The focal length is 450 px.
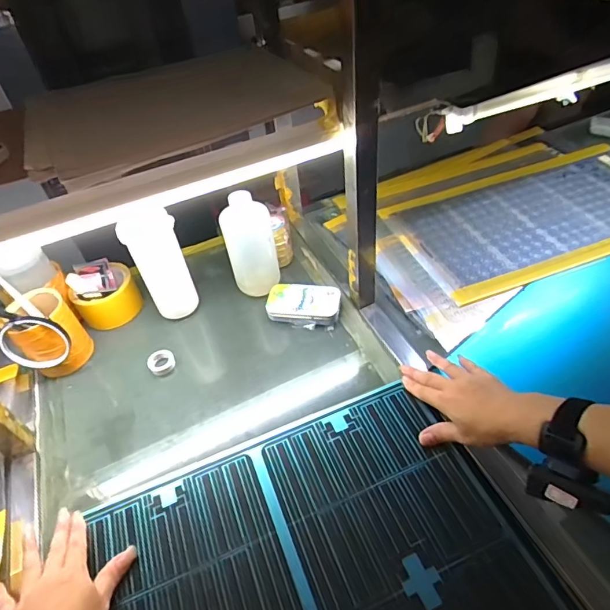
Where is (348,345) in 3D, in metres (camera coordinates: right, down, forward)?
(0.062, 0.059, 0.648)

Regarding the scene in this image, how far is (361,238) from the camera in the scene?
0.583 meters

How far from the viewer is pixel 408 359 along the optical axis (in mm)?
618

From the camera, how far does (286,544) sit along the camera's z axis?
1.531 feet

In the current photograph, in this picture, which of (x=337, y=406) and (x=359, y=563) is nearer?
(x=359, y=563)

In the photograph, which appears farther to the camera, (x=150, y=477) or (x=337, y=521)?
(x=150, y=477)

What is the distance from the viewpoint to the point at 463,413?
48.3 cm

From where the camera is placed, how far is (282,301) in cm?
67.6

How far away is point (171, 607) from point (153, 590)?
26 mm

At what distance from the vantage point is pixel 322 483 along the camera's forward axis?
50.9cm

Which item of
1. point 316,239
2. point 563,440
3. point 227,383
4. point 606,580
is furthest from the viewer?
point 316,239

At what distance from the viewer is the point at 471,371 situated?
553 millimetres

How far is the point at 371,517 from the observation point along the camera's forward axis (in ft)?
1.573

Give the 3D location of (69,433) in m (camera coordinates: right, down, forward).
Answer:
(-0.307, 0.168, 0.583)

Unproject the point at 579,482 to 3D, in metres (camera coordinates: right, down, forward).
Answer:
(0.250, 0.162, 0.407)

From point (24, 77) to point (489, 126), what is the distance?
1.257m

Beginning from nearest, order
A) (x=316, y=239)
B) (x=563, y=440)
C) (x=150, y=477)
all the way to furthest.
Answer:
(x=563, y=440), (x=150, y=477), (x=316, y=239)

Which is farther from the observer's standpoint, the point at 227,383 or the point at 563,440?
the point at 227,383

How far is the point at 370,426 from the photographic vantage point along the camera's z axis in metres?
0.553

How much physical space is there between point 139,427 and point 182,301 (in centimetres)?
19.8

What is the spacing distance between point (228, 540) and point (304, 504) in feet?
0.287

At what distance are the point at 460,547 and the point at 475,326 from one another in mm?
303

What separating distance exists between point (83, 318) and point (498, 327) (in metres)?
0.623
